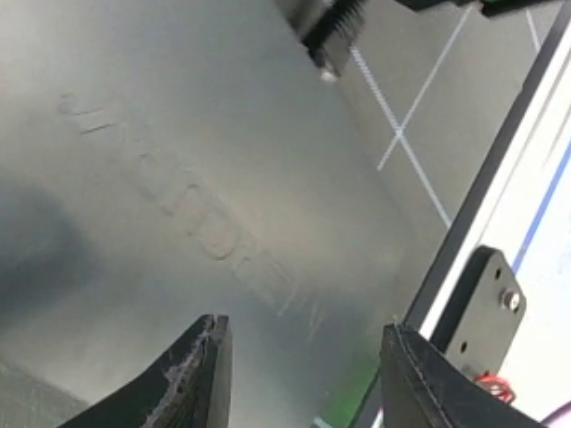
what is the distance from camera to pixel x=499, y=348 minus the distance to pixel x=490, y=62
A. 6.5 inches B. 3.7 inches C. 2.1 inches
Answer:
C
Could you estimate how far pixel x=227, y=36 is from the camera?
A. 6.4 inches B. 4.5 inches C. 3.2 inches
Answer:
A
delta depth pixel x=452, y=226 vs pixel x=0, y=157?
A. 17.0 inches B. 71.8 inches C. 34.9 inches D. 8.3 inches
Answer:
D
Tell me the distance between pixel x=227, y=36 and pixel x=119, y=134.
A. 2.9 inches B. 1.4 inches C. 4.1 inches D. 2.0 inches
Answer:
B
what is distance of pixel x=119, y=134 to the camera
A. 5.7 inches B. 10.2 inches C. 18.1 inches
Answer:
A
